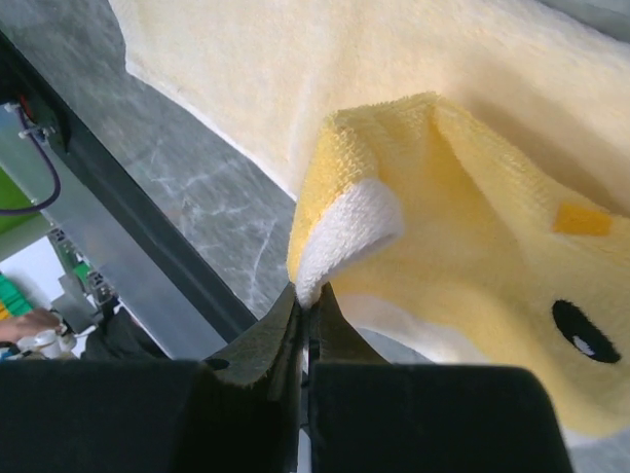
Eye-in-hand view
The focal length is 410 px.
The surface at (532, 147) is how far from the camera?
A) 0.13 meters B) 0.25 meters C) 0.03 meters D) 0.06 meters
A)
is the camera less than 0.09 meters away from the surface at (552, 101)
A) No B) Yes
A)
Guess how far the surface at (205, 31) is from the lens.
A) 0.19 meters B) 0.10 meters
A)
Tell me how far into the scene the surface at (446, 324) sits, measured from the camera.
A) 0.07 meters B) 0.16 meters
B)
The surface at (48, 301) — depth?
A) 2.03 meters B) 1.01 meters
A)
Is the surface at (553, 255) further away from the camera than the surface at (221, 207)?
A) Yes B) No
B)
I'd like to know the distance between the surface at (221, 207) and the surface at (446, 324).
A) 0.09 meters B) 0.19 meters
B)
